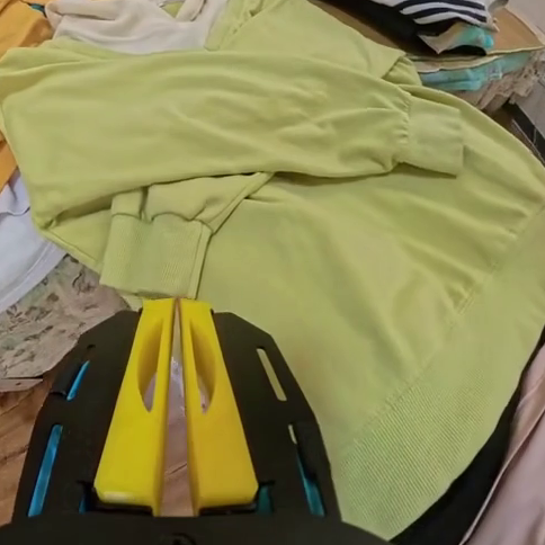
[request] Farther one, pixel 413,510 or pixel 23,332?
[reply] pixel 23,332
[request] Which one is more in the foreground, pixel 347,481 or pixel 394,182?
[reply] pixel 347,481
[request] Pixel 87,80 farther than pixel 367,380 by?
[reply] approx. 99 millimeters
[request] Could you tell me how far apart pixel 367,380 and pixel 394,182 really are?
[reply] approx. 260 millimeters
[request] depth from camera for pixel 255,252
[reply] approx. 278 millimeters
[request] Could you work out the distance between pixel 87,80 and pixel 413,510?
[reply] approx. 538 millimeters
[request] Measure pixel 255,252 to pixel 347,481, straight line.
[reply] approx. 194 millimeters
